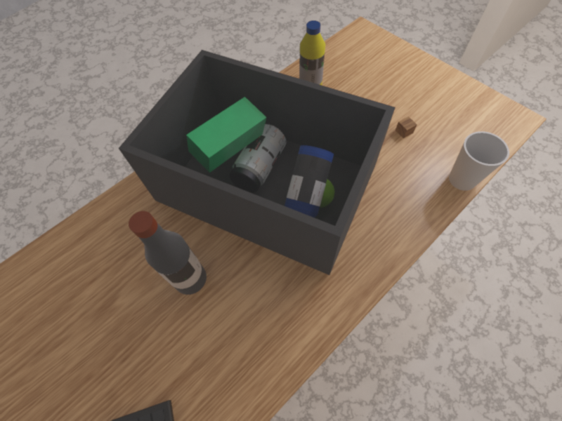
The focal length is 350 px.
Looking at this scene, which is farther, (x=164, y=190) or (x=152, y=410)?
(x=164, y=190)

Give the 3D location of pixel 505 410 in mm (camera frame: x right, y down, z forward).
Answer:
(678, 605, 1058)

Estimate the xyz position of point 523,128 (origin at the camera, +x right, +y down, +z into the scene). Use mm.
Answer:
(532, -181, 770)

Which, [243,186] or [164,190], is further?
[243,186]

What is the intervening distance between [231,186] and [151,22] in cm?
195.2

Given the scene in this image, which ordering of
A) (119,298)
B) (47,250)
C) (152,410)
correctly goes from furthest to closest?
(47,250), (119,298), (152,410)

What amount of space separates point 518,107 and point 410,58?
0.276 metres

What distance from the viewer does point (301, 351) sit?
1.868 feet

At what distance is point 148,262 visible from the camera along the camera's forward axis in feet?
1.637

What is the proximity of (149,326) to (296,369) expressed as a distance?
0.257 metres

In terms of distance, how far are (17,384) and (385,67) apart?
3.235 ft

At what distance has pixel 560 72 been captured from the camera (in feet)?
5.643

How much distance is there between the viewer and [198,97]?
701mm

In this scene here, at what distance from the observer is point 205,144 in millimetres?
603

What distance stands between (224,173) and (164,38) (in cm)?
159.5

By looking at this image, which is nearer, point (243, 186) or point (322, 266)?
point (322, 266)

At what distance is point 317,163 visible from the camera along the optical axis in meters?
0.586

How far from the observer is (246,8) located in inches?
81.03

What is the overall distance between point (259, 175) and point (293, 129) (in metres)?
0.138

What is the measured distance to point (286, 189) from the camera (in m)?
0.713

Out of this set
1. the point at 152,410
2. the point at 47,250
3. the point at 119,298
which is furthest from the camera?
the point at 47,250

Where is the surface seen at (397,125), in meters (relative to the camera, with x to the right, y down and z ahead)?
(0.254, -0.185, 0.765)

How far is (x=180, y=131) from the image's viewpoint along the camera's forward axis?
68.7 centimetres
